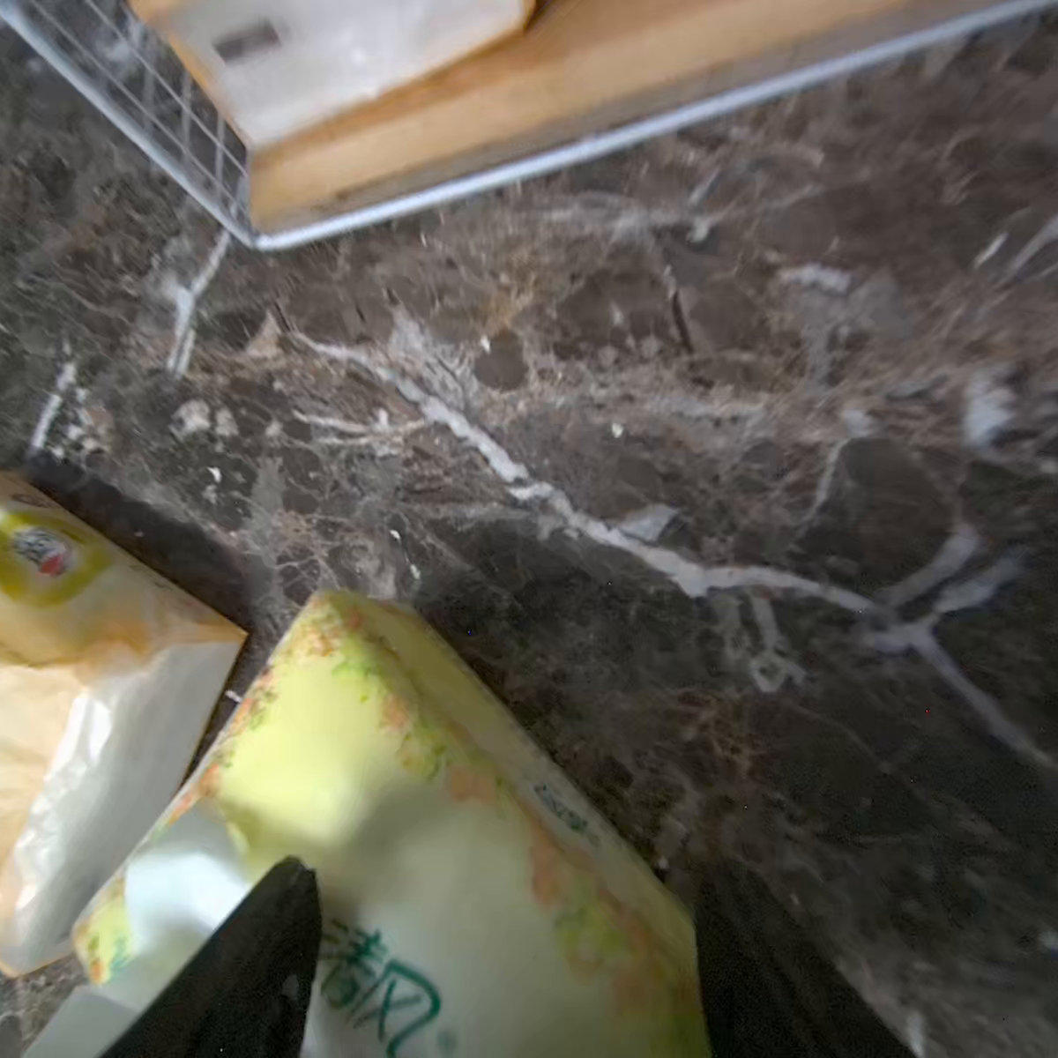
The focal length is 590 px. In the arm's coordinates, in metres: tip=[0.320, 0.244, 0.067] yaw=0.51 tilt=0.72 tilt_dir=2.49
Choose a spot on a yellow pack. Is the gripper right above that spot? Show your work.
Yellow pack: pixel (421, 760)
Going straight down, the gripper lands at: (503, 882)
Offset right in the image ~ -0.016 m
Offset up in the image ~ 0.017 m
Image right, in the arm's axes = (cos(yaw), sin(yaw)) = (cos(0.51), sin(0.51)) = (0.873, 0.488)
Image up, in the arm's axes = (-sin(yaw), cos(yaw)) = (-0.488, 0.873)
Move = offset right * image right + offset up * image up = -0.016 * (0.873, 0.488) + 0.017 * (-0.488, 0.873) = (-0.022, 0.007) m
New position = tip + move = (0.320, 0.244) + (-0.022, 0.007) = (0.298, 0.251) m
Length of the move = sqrt((-0.022)**2 + 0.007**2) = 0.023 m
Lined up (within 0.02 m)? 0.023 >= 0.02, so no
